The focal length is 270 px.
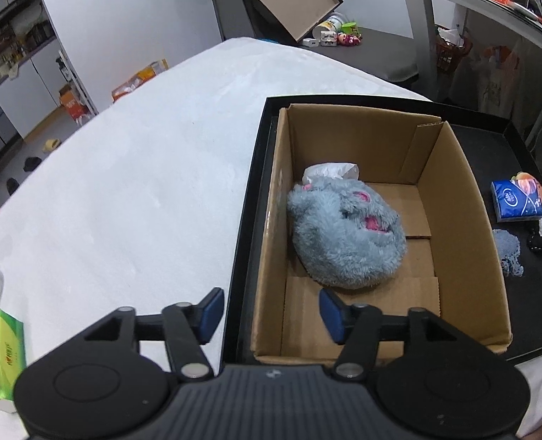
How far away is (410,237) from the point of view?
0.774 feet

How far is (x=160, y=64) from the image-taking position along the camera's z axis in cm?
122.8

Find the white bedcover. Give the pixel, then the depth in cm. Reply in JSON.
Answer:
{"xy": [134, 191], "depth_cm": 33.7}

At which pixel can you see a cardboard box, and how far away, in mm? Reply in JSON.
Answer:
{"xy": [449, 191], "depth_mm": 193}

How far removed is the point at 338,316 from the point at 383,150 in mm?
197

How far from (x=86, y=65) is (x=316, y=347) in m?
1.61

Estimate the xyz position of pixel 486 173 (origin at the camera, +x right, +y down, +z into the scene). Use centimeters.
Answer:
(30.2, -6.9, 27.5)

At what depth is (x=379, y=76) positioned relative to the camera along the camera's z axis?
0.47m

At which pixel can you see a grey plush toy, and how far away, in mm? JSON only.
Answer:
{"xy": [347, 238], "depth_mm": 177}

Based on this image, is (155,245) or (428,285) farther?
(155,245)

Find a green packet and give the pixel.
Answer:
[6, 351]

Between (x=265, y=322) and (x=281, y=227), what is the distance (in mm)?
73

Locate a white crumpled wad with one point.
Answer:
[329, 171]

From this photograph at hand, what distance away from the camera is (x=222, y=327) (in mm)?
221

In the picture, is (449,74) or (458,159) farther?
(449,74)

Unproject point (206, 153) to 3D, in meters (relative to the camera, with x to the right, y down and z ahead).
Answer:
(-0.091, -0.094, 0.355)

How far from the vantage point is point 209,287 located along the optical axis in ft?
0.80

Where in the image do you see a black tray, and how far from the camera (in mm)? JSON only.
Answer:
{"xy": [247, 220], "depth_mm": 260}

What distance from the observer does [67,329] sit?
0.753 ft

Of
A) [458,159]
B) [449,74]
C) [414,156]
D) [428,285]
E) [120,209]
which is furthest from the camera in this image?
[449,74]

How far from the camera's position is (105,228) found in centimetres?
30.8

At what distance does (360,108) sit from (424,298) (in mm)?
177

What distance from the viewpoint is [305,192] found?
20.6 cm
